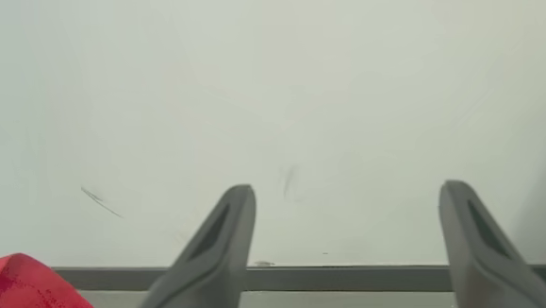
Give the 3D distance separating point (x=351, y=179) and point (x=441, y=138). I need it in inches.
=> Roughly 4.2 inches.
I'd like the distance from the camera to point (x=351, y=179). I need it in inches.
=> Roughly 19.2 inches.
Distance from point (x=291, y=60) to point (x=498, y=26), in inches?
=> It's about 6.9 inches.
Guess how far point (x=80, y=140) is from the lens. I need it in inches.
=> It's roughly 21.5 inches from the lens.
How far away does point (x=330, y=248) sit from the point where this was shot, in inches?
=> About 22.1 inches from the camera.
